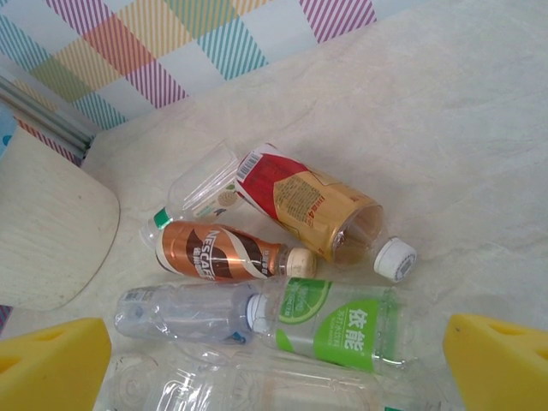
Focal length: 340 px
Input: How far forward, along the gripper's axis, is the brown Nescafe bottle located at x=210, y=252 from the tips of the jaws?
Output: 20.0 cm
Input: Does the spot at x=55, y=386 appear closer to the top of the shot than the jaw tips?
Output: No
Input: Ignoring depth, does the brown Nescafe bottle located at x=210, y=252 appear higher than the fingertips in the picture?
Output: Yes
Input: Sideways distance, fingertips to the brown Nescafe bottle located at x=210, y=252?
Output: Left: 5.9 cm
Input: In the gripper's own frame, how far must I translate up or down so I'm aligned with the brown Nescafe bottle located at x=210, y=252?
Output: Down: 10.8 cm
